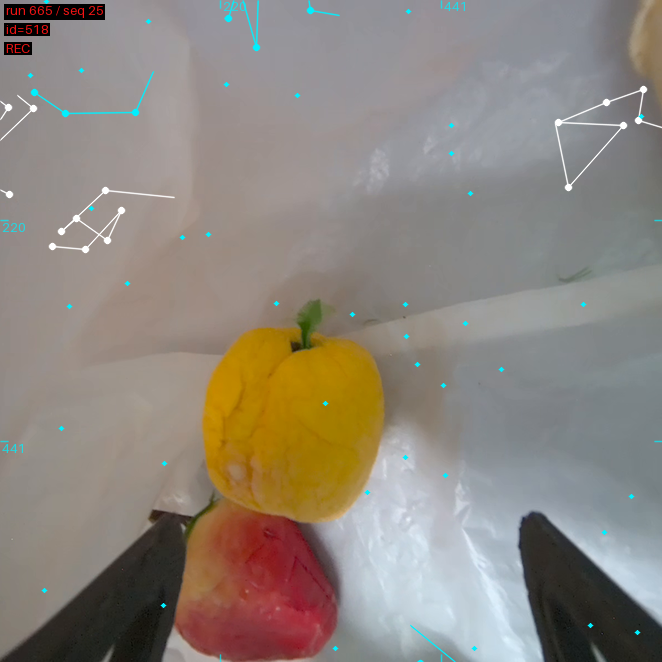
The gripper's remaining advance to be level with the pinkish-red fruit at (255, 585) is 23 mm.
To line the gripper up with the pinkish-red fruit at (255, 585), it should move 36 mm to the left and 61 mm down.
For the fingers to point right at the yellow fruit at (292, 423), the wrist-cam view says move up.
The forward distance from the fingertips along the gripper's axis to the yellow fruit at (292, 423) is 23 mm.
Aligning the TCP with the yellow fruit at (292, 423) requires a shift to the left.
